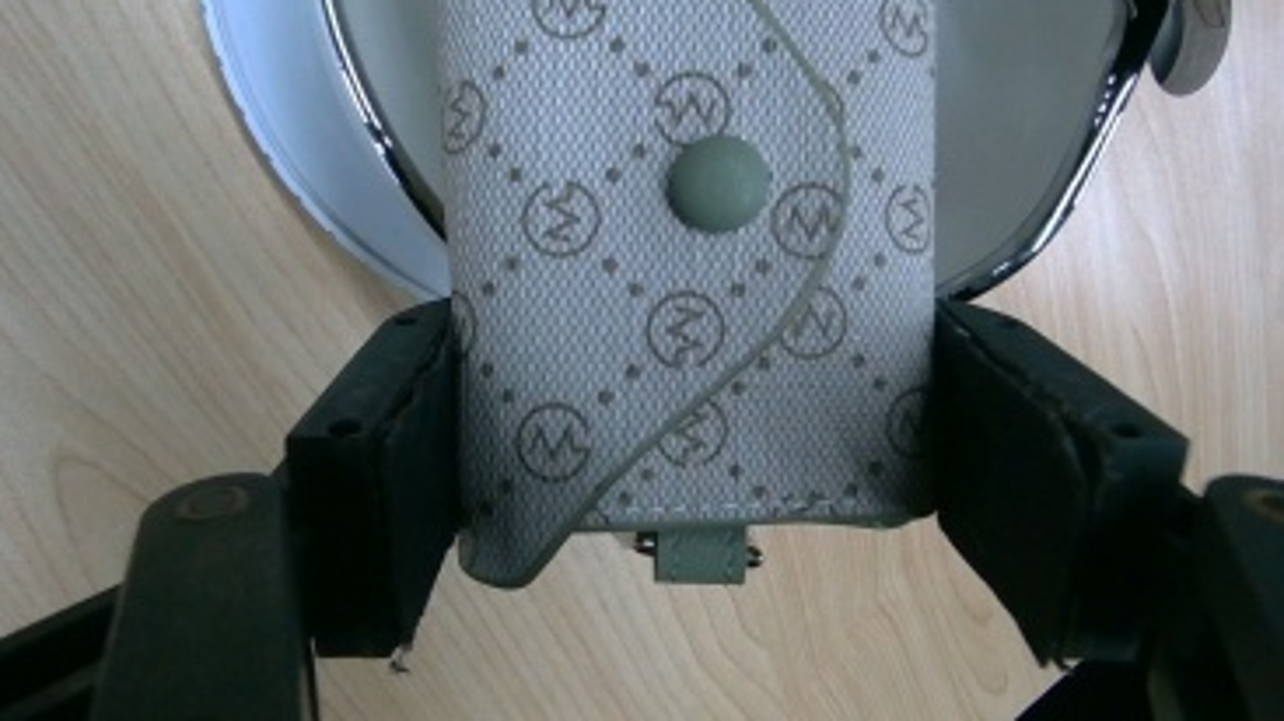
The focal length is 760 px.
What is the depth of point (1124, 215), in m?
0.290
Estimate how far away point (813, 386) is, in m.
0.086
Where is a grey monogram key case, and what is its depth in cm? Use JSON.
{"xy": [687, 180], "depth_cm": 8.1}
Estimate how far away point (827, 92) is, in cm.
8.3
